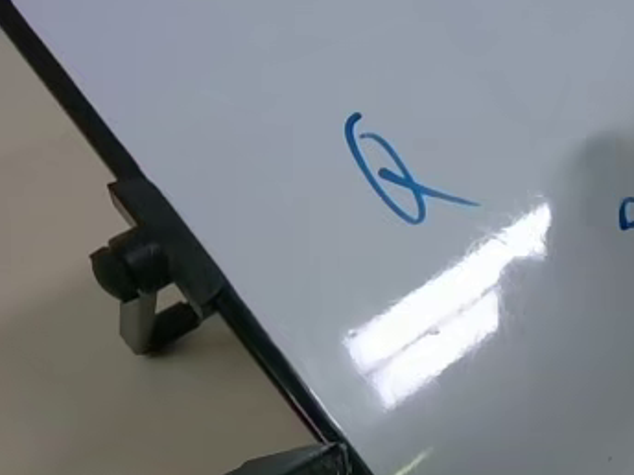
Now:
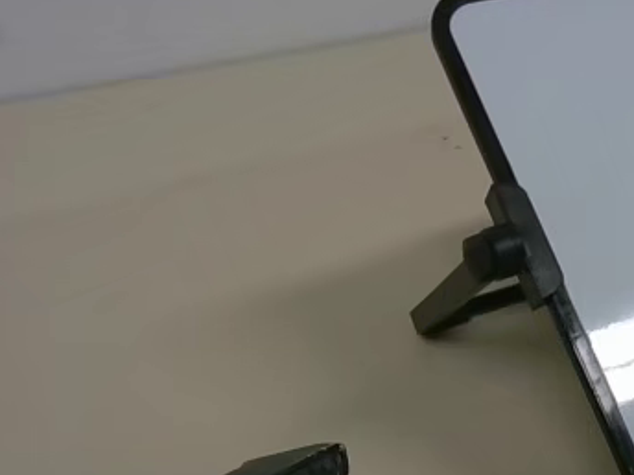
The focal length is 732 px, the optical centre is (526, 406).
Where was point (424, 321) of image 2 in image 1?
[133, 340]
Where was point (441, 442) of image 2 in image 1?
[178, 472]
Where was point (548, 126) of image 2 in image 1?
[171, 100]
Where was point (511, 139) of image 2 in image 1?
[126, 124]
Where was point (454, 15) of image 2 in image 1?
out of view
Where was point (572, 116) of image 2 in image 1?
[199, 84]
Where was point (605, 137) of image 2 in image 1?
[246, 101]
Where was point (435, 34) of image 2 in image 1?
out of view
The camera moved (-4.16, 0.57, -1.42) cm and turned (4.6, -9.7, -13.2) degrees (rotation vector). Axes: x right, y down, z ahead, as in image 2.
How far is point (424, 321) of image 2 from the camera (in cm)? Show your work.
Same point in image 1: (133, 340)
Lens distortion: small
Corrected for the turn = (133, 340) rotated by (-4.6, 9.7, 13.2) degrees = (299, 333)
Disparity in x = 299 - 424 = -125 px
Pixels from centre = 299 - 526 = -227 px
Depth = (focal length * move right - pixels from centre * move ahead) / disparity = (732 * (-4.16) - (-227) * (-1.42)) / (-125) = (-3045.12 - 322.34) / (-125) = -3367.46 / (-125) = 26.9 cm
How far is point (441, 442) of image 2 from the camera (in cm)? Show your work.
Same point in image 1: (178, 472)
Lens distortion: small
Corrected for the turn = (178, 472) rotated by (-4.6, 9.7, 13.2) degrees = (306, 462)
Disparity in x = 306 - 441 = -135 px
Pixels from centre = 306 - 526 = -220 px
Depth = (focal length * move right - pixels from centre * move ahead) / disparity = (732 * (-4.16) - (-220) * (-1.42)) / (-135) = (-3045.12 - 312.4) / (-135) = -3357.52 / (-135) = 24.9 cm
